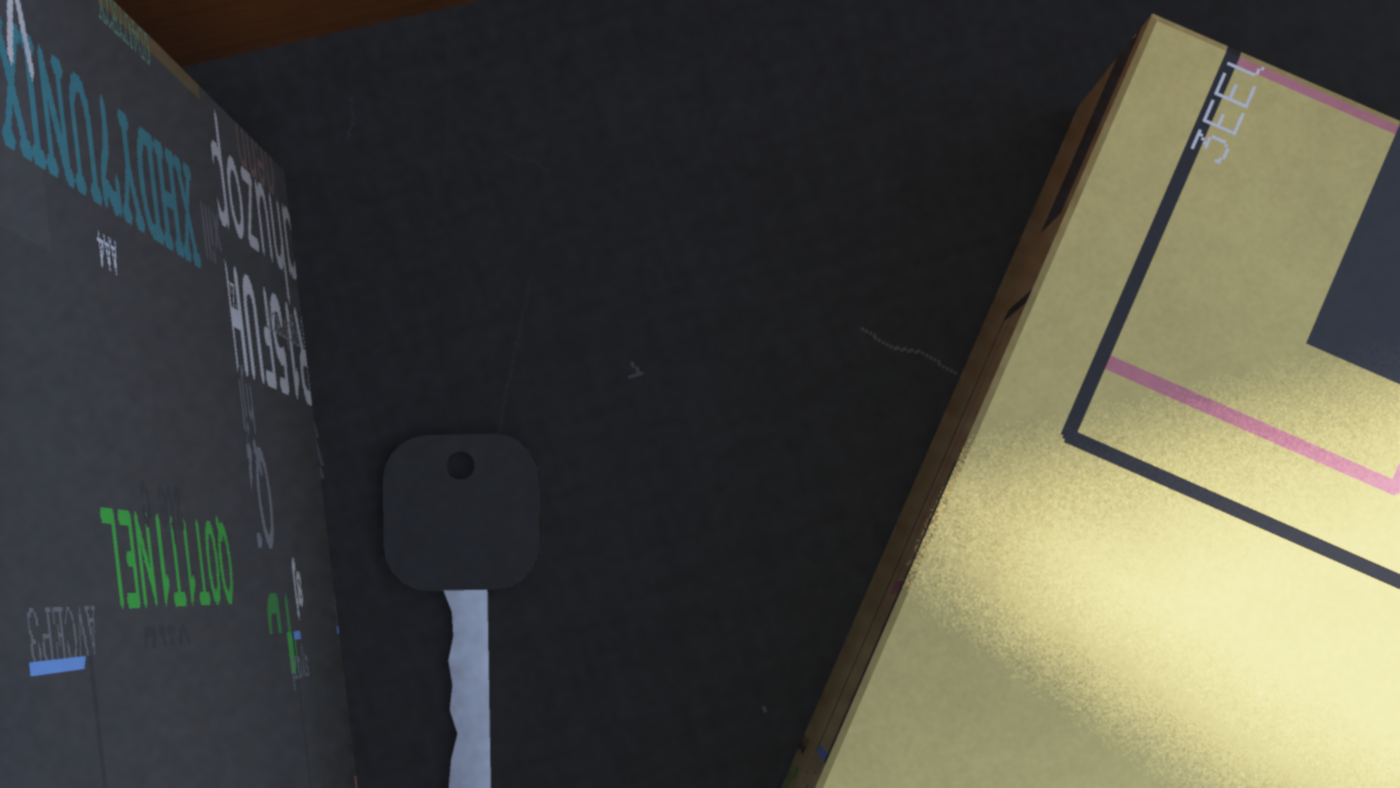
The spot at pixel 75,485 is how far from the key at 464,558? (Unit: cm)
15.6
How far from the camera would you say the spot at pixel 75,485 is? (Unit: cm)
23.2
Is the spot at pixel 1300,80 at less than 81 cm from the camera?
Yep.
